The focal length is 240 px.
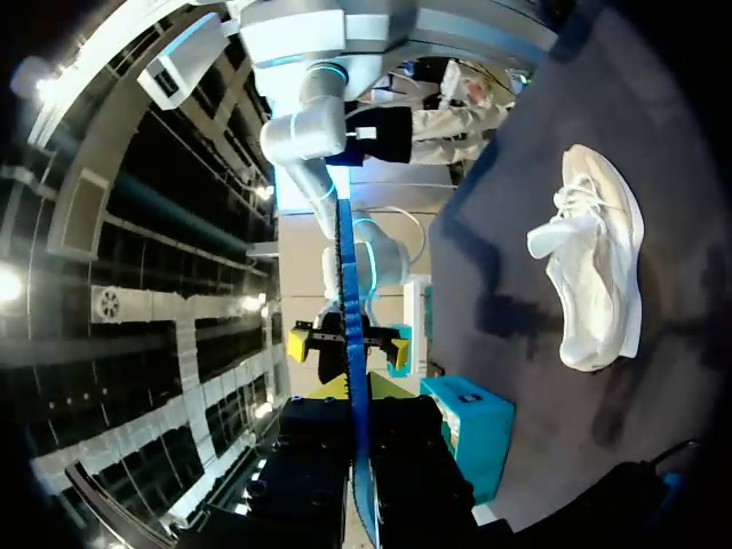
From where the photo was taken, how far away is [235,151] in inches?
189.46

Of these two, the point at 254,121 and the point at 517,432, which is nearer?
the point at 517,432

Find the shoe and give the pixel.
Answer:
(595, 263)

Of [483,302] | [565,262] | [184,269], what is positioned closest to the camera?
[565,262]

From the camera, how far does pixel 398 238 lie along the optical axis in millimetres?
2280

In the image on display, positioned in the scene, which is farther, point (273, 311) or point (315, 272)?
point (273, 311)

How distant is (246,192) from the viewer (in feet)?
18.569

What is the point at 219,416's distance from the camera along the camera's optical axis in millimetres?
4480

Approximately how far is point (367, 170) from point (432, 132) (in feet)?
3.663

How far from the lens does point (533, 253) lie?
20.9 centimetres

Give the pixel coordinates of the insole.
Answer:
(349,287)

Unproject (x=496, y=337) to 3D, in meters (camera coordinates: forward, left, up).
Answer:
(0.520, -0.328, -0.142)

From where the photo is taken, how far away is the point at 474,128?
1.275 meters

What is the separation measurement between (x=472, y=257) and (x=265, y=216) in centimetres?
697.1

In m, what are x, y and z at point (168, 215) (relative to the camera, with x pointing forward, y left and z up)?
(3.358, 3.695, 1.223)

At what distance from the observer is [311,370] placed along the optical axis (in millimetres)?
2427

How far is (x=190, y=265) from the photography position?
4050 mm

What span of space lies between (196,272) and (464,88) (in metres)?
5.420

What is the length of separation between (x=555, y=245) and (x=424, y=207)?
2.238 metres
